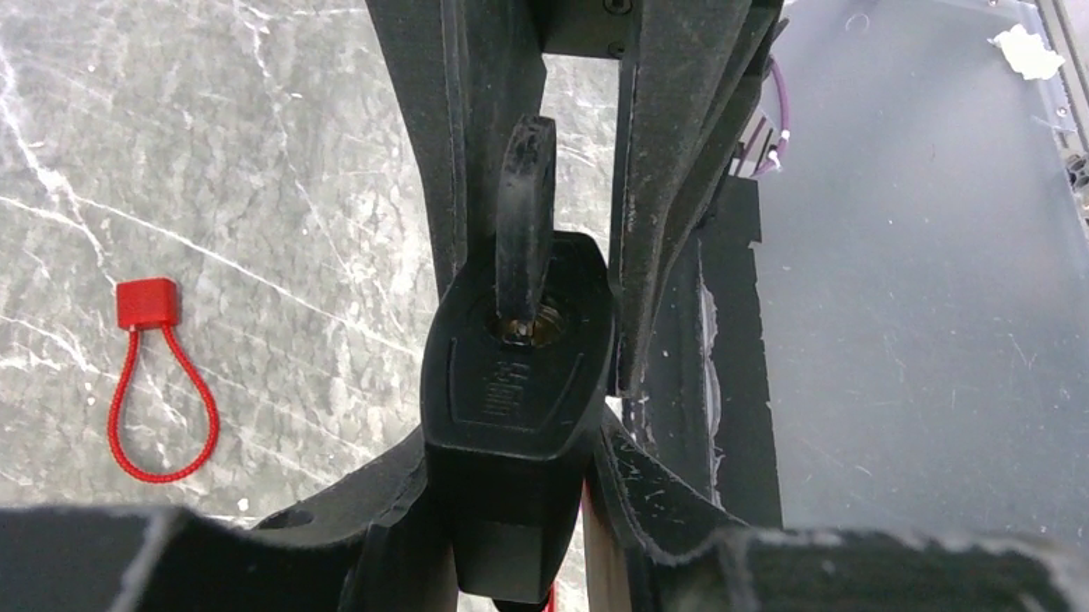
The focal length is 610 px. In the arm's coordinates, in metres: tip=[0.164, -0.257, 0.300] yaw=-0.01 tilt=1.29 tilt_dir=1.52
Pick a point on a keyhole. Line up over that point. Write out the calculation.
Keyhole: pixel (526, 326)
Going straight down, the gripper lands at: (530, 409)
Offset right in the image ≈ -0.008 m
Offset up in the image ≈ -0.004 m
Image right, in the arm's axes = (cos(yaw), sin(yaw)) = (cos(-0.01), sin(-0.01)) = (1.000, -0.010)
Image up, in the arm's axes = (-sin(yaw), cos(yaw)) = (0.010, 1.000)
Move = offset right × image right + offset up × image up = -0.008 × (1.000, -0.010) + (-0.004) × (0.010, 1.000) = (-0.008, -0.004) m
Target = tip + move = (0.164, -0.257) + (-0.008, -0.004) = (0.156, -0.261) m
Distance to move = √((-0.008)² + (-0.004)²) = 0.009 m
Lined up before moving (within 0.02 m)? 0.009 < 0.02, so yes
